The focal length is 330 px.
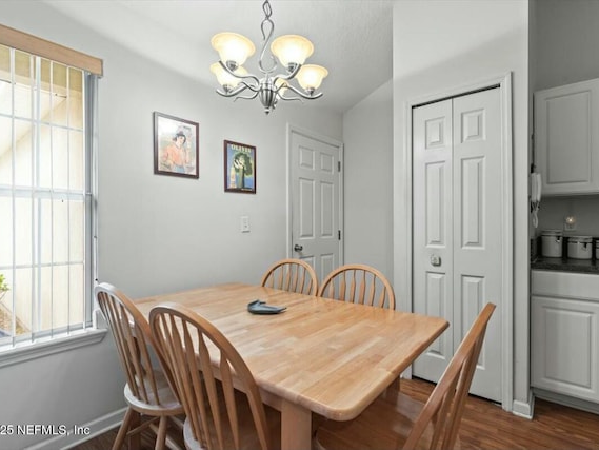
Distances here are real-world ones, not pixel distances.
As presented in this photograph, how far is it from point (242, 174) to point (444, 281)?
1.74m

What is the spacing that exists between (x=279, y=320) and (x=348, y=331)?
1.09 ft

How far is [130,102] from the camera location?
2.05 metres

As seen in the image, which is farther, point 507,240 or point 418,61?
point 418,61

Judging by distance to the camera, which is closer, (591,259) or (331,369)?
(331,369)

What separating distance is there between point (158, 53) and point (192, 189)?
89cm

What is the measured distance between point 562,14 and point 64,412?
4.20m

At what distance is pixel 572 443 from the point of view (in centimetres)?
169

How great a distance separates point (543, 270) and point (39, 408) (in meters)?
2.88

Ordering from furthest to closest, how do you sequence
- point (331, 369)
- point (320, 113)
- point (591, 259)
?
1. point (320, 113)
2. point (591, 259)
3. point (331, 369)

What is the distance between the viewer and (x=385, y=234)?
3486 mm

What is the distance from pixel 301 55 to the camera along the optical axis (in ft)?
4.88

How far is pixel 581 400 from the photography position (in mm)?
1975

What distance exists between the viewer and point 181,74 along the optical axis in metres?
2.31

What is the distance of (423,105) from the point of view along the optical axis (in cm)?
234

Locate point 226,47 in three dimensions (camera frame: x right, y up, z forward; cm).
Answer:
(-31, 76, 144)

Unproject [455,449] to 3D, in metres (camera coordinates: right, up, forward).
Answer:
(0.50, -0.72, 1.05)

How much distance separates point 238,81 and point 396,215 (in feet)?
4.77

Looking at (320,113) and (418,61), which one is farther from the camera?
(320,113)

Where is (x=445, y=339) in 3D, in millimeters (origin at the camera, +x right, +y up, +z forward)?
(1012, -793, 2261)

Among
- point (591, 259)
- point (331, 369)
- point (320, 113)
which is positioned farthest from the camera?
point (320, 113)

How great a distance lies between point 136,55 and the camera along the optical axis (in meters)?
2.07

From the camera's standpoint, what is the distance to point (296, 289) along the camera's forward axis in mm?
2428
